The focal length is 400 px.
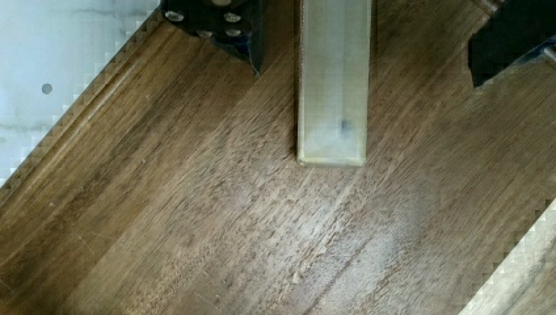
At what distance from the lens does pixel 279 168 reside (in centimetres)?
21.8

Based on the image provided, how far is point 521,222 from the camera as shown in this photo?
0.214 metres

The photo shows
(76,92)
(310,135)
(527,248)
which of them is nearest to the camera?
(310,135)

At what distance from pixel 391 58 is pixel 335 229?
97 millimetres

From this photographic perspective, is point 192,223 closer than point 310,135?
No

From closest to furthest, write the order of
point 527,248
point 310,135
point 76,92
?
point 310,135, point 527,248, point 76,92

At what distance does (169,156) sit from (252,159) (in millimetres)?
45

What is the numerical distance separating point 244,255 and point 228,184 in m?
0.039

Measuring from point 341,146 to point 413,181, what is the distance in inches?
2.24

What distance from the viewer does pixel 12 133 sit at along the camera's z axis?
0.772ft

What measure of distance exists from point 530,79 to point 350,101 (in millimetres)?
110

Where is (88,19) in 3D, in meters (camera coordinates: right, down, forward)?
(-0.114, -0.078, 0.237)

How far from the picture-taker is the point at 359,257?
0.215 metres

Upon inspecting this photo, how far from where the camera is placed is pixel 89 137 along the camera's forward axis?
0.721ft

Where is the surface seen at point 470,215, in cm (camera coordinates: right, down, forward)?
(9.9, 3.3, 21.5)

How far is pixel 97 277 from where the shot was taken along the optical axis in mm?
216

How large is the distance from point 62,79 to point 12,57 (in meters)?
0.033

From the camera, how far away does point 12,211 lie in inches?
8.59

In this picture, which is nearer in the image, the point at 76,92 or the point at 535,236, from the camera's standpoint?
the point at 535,236

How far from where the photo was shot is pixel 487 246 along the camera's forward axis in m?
0.214

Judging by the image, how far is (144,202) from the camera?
218 millimetres

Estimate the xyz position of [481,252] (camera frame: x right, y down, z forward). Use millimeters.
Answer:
(104, 52, 214)

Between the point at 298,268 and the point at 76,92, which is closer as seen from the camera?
the point at 298,268
